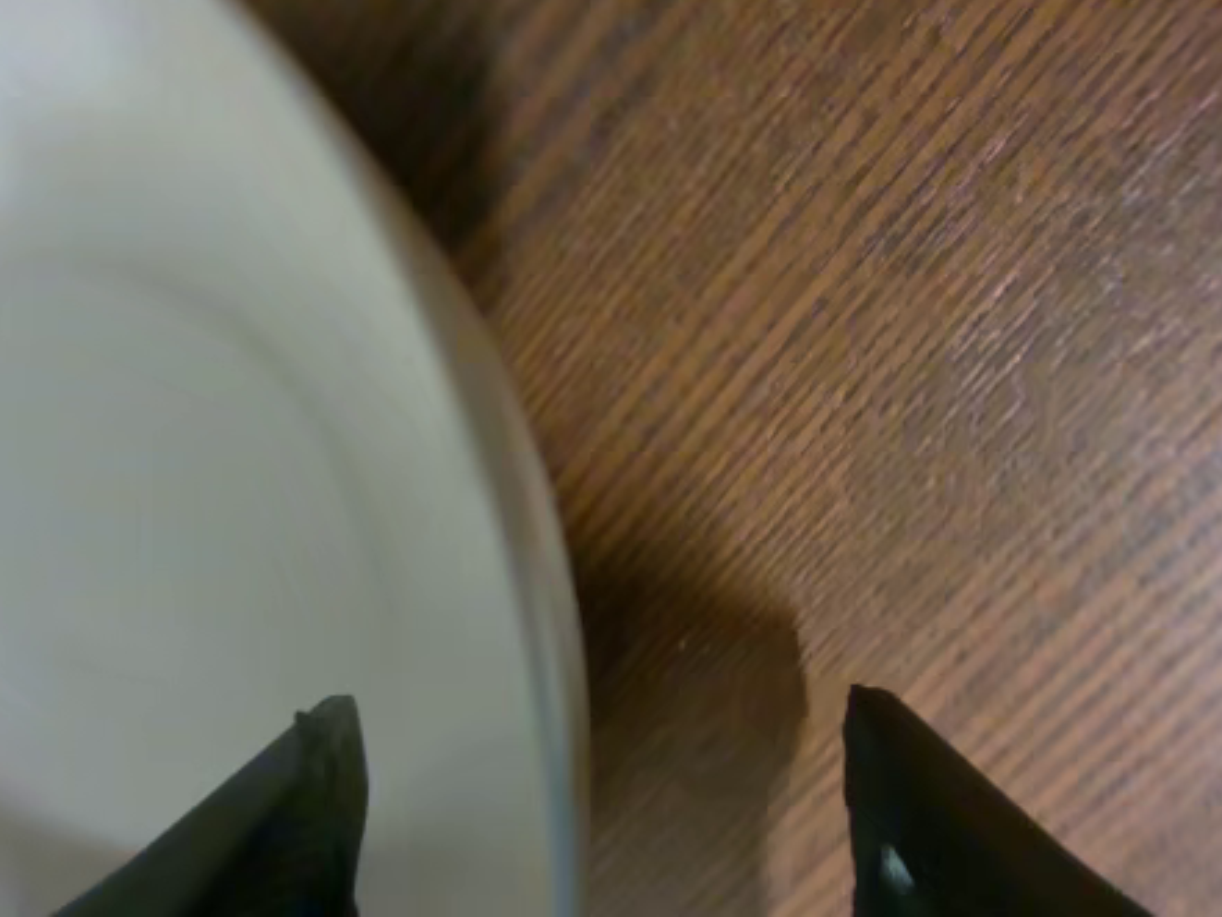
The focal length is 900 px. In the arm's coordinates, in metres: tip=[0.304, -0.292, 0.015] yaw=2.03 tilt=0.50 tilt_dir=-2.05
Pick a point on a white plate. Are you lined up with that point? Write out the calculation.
White plate: pixel (126, 486)
Spot straight below the gripper: (640, 674)
Error right in the image ≈ -0.086 m
Error up in the image ≈ 0.022 m
Image right, in the arm's axes = (cos(yaw), sin(yaw)) = (cos(2.03), sin(2.03)) = (-0.443, 0.896)
Image up, in the arm's axes = (-sin(yaw), cos(yaw)) = (-0.896, -0.443)
Move = error right * image right + error up * image up = -0.086 * (-0.443, 0.896) + 0.022 * (-0.896, -0.443) = (0.018, -0.087) m
New position = tip + move = (0.304, -0.292) + (0.018, -0.087) = (0.322, -0.379) m
Distance to move = sqrt(0.018^2 + (-0.087)^2) = 0.089 m
Lined up (within 0.02 m)? 0.089 >= 0.02, so no
